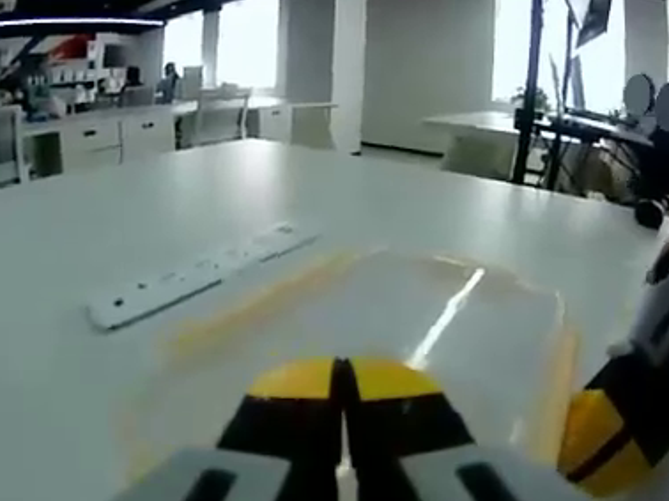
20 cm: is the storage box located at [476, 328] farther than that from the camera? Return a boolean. True
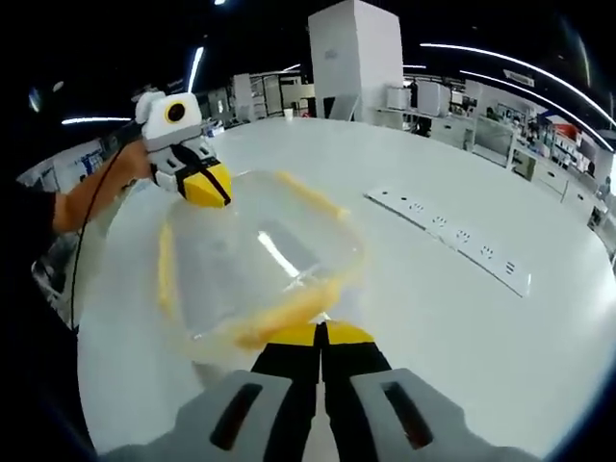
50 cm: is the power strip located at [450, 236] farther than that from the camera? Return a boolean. False
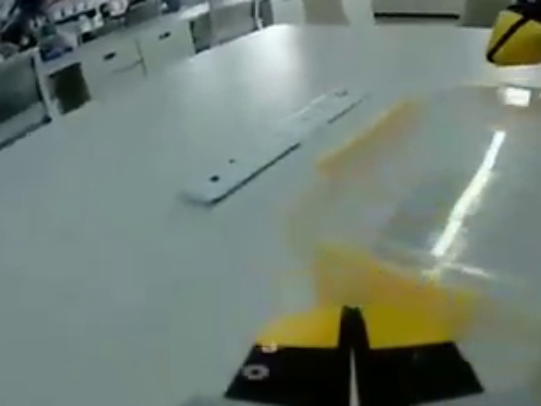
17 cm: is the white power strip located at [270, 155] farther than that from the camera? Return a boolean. True
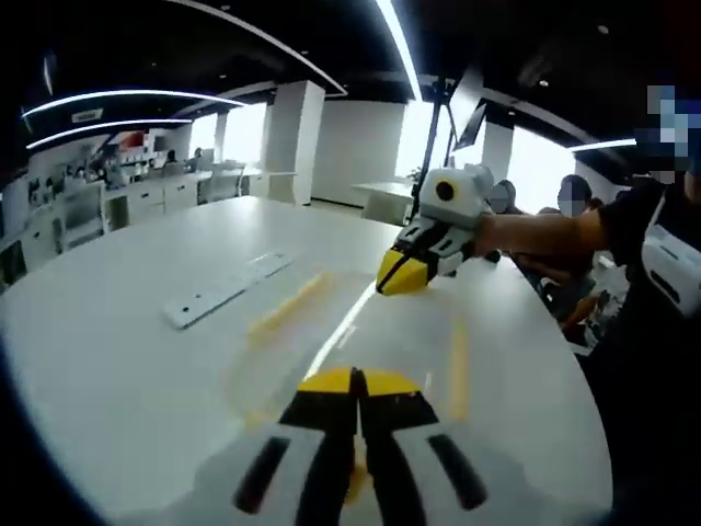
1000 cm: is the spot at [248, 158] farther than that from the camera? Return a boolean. False
